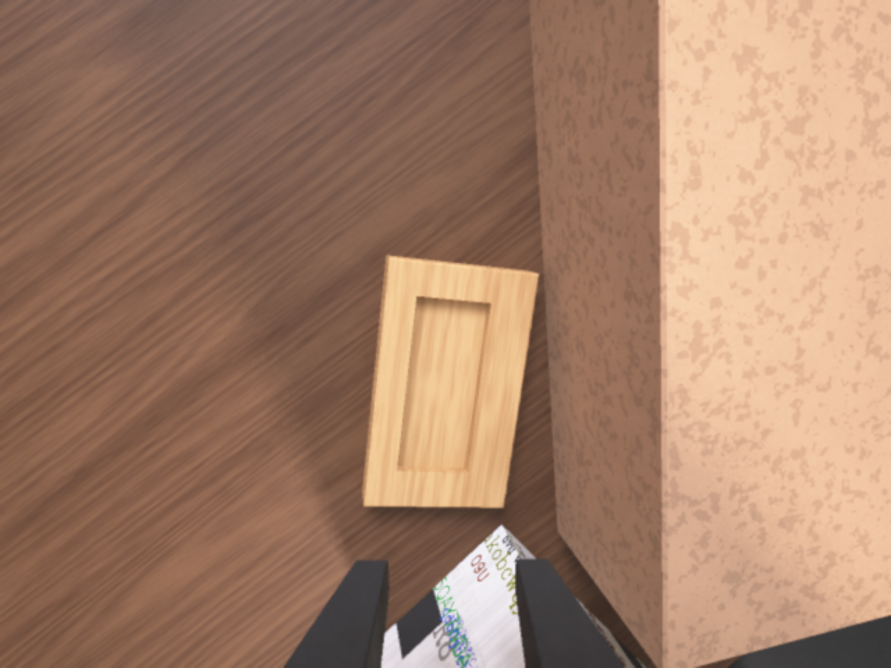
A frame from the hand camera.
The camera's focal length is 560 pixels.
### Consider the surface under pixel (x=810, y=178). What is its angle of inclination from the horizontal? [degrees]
approx. 0°

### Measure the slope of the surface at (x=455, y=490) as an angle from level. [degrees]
approx. 0°

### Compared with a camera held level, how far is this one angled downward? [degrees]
approx. 73°

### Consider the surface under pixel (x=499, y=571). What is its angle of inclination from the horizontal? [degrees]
approx. 90°

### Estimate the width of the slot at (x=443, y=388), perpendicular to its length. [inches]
approx. 0.9 in

